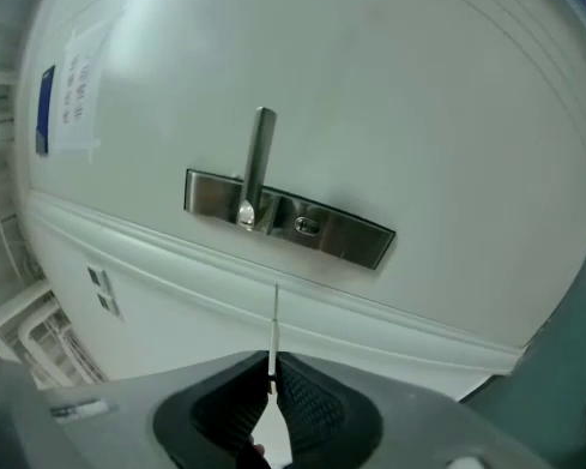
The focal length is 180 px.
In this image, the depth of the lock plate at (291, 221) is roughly 24.6 centimetres.
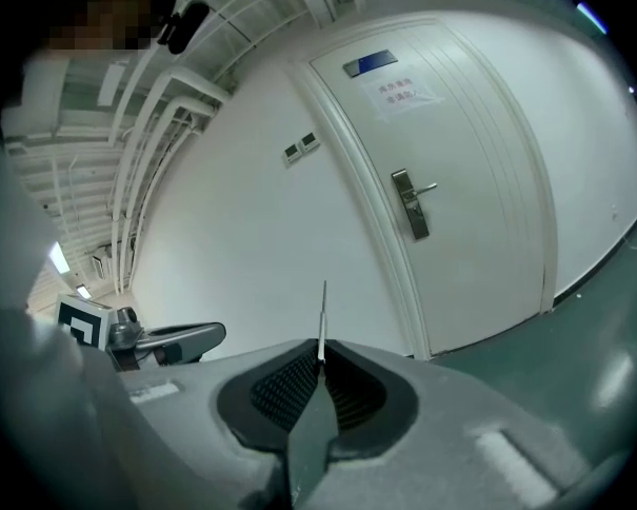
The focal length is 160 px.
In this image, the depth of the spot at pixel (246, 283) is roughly 106.3 centimetres.
